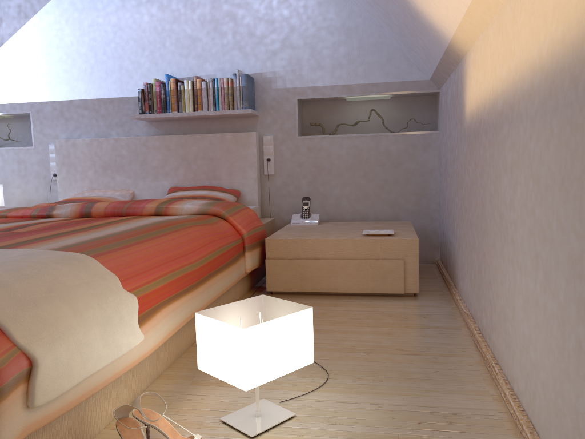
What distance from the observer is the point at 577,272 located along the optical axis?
101cm

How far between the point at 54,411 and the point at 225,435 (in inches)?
18.4

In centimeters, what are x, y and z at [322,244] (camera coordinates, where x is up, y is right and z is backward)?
(-14, 17, -286)

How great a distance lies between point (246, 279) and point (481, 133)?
1569 mm

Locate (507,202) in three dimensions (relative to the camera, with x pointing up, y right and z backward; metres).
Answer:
(0.05, 0.68, -1.60)

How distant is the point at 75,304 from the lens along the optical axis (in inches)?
50.7

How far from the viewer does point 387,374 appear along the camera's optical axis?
1.79 m

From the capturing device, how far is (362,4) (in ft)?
11.0

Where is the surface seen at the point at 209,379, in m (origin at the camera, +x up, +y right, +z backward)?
(-0.57, -0.29, -1.79)

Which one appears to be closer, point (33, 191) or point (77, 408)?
point (77, 408)

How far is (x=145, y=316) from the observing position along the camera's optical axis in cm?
159

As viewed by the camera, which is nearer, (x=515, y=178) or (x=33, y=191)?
(x=515, y=178)

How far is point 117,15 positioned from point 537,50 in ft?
11.4

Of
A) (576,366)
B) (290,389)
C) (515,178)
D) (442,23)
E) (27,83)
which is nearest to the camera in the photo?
(576,366)

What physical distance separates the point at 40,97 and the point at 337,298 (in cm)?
299

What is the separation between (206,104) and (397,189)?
4.93 ft

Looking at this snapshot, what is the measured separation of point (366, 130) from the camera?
3.95 m

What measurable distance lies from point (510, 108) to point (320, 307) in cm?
145

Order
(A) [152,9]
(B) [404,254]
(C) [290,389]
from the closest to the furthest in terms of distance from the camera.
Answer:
(C) [290,389]
(B) [404,254]
(A) [152,9]

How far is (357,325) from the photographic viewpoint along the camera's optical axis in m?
2.34

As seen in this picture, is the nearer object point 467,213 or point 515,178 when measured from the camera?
point 515,178

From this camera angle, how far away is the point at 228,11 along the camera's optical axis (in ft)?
12.3

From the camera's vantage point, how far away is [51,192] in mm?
4172
